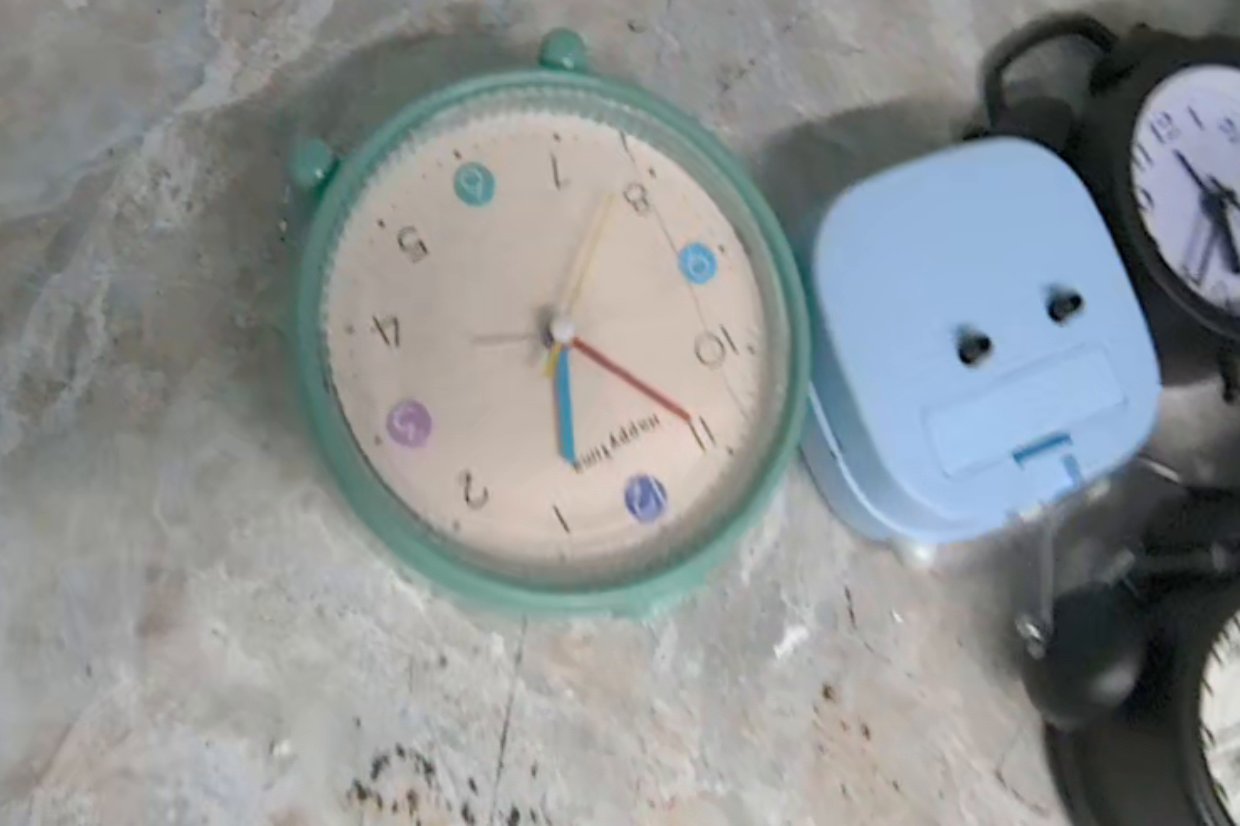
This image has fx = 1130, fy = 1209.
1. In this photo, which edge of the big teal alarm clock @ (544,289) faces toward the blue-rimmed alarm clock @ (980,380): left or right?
Right.
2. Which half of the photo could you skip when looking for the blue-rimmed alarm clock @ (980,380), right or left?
Left.
